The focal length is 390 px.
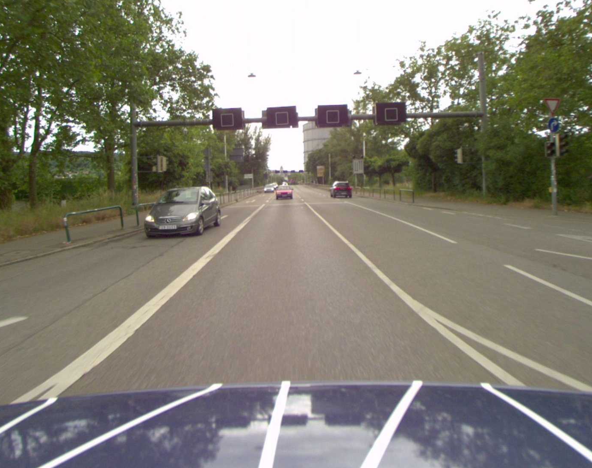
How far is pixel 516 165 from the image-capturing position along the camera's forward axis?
2011 centimetres

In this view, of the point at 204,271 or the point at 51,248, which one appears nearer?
the point at 204,271

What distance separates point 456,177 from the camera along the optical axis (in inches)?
1146

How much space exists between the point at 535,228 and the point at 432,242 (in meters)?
5.10

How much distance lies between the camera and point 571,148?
17006 millimetres

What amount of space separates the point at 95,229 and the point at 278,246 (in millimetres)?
9149

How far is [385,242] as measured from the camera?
35.3ft

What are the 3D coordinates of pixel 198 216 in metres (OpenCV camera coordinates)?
(-3.10, -0.60, 12.34)

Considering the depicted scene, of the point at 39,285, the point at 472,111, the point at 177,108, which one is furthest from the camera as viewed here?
the point at 177,108

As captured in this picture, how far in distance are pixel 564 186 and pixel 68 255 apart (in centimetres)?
1984

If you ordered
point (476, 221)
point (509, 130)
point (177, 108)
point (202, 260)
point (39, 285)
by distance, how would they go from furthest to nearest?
point (177, 108) > point (509, 130) > point (476, 221) > point (202, 260) > point (39, 285)

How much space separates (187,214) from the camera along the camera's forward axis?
12.1 meters

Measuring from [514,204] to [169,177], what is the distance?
23389 mm

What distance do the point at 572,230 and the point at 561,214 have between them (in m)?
4.52

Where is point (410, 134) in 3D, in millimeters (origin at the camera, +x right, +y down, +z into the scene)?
(10971, -9601, 36564)

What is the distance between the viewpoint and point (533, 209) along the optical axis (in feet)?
60.4

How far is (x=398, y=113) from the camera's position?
22.5m

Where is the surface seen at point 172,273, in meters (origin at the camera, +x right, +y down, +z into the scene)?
(-2.44, 0.74, 7.76)

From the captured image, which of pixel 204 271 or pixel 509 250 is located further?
pixel 509 250

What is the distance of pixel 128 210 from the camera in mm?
20966

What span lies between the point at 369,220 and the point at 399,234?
4.36 meters

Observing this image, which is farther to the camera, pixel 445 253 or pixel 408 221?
pixel 408 221

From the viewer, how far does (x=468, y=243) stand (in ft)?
34.5
